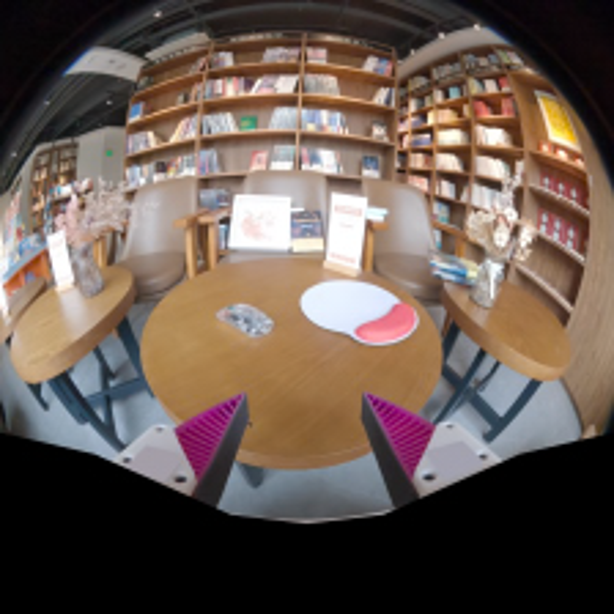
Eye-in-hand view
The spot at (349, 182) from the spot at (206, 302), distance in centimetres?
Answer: 219.1
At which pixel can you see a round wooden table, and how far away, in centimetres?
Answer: (297, 371), 35.1 centimeters
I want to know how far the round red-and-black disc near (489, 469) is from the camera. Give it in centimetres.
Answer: Not in this picture.
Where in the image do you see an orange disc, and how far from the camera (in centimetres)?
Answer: Can't see any orange disc.
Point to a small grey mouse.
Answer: (248, 322)
